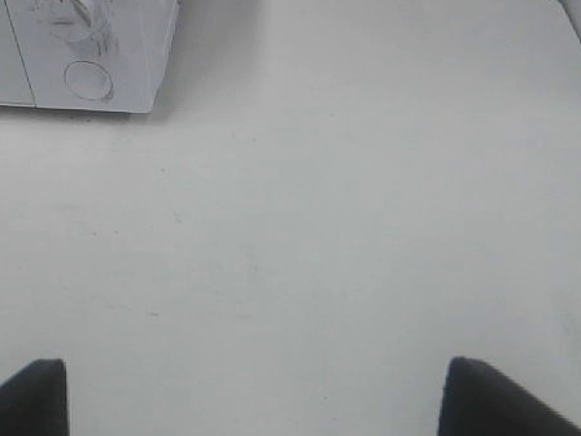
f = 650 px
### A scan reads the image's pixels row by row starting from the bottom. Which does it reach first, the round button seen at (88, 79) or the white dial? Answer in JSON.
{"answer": "the round button"}

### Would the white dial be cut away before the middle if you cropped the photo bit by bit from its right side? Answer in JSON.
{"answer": "no"}

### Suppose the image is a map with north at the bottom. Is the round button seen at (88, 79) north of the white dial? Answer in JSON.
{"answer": "yes"}

